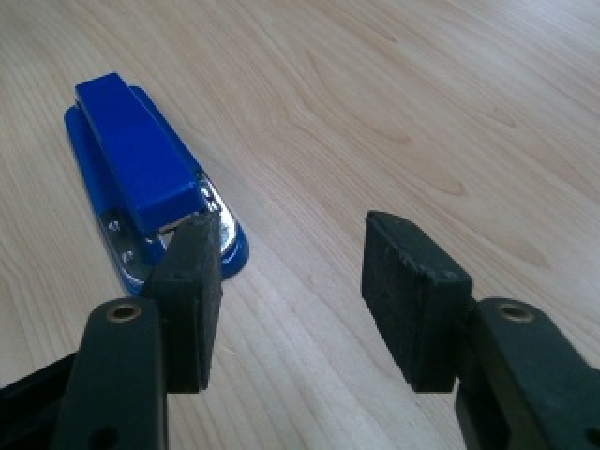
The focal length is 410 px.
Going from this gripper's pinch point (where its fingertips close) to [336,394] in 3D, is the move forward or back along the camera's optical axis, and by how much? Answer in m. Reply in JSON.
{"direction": "forward", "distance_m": 0.047}

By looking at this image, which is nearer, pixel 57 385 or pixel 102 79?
pixel 57 385

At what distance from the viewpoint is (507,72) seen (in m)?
0.275

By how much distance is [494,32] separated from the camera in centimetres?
29.9

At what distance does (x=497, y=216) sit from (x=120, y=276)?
0.595 feet

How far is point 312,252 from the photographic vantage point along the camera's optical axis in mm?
193

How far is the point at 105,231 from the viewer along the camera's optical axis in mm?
172

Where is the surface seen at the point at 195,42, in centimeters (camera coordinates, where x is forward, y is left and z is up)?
(27.4, 7.2, 12.6)

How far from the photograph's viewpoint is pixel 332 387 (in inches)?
6.34

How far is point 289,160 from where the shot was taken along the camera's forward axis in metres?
0.222

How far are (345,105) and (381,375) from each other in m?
0.156

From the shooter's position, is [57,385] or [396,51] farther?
[396,51]

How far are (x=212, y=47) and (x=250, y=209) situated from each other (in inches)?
5.37

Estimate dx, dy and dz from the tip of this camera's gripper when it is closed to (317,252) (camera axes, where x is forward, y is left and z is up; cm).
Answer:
(8.0, -1.0, -0.6)

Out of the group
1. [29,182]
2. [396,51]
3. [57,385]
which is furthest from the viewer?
[396,51]

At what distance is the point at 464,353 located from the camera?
2.92 inches

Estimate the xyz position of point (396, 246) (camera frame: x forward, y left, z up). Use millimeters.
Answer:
(85, -19, -4)

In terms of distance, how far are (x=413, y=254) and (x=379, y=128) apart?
17.1 centimetres

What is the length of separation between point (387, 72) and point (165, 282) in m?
0.240

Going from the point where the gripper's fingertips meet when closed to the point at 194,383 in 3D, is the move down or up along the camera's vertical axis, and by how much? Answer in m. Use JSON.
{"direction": "down", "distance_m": 0.023}

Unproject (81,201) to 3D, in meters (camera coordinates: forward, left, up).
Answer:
(0.198, 0.112, 0.012)

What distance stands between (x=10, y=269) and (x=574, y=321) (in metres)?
0.251

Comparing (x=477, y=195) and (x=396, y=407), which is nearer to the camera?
(x=396, y=407)

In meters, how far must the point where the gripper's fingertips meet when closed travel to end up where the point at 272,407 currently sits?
0.077

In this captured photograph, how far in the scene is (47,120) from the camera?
0.743 ft

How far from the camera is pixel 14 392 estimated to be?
5.6 cm

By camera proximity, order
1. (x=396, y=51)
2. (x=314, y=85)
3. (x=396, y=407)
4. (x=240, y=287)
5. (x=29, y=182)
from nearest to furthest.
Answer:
(x=396, y=407), (x=240, y=287), (x=29, y=182), (x=314, y=85), (x=396, y=51)
